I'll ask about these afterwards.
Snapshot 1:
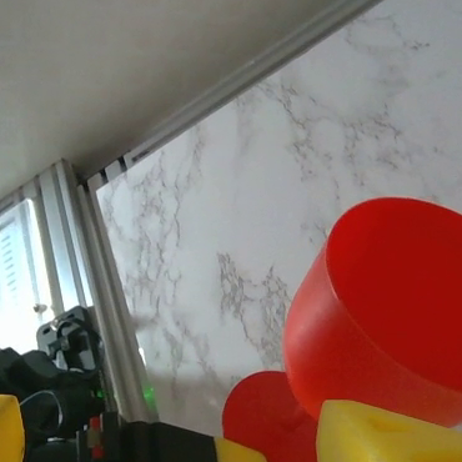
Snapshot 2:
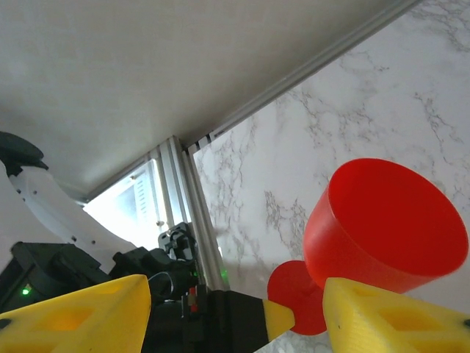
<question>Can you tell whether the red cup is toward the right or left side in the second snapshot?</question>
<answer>Right</answer>
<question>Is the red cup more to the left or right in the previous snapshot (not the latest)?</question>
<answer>Right</answer>
